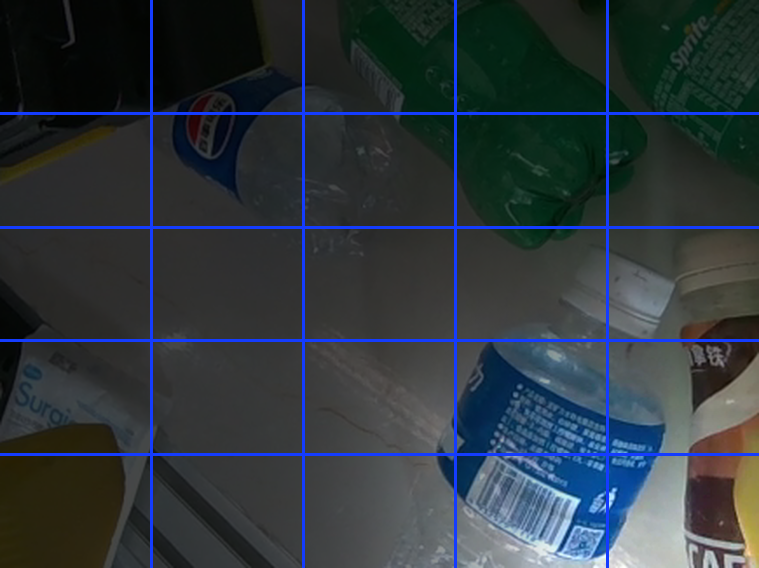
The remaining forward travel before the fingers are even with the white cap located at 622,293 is 112 mm.
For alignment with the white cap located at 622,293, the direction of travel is right.
